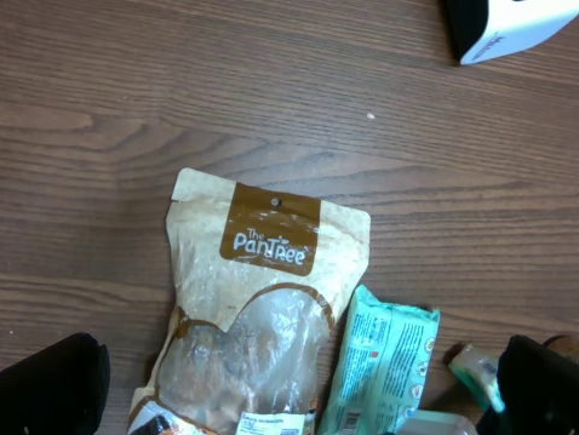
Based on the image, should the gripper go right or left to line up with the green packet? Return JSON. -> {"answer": "right"}
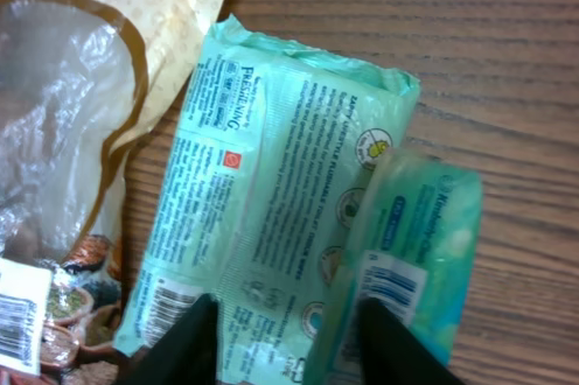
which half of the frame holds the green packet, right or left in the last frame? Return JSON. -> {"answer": "right"}
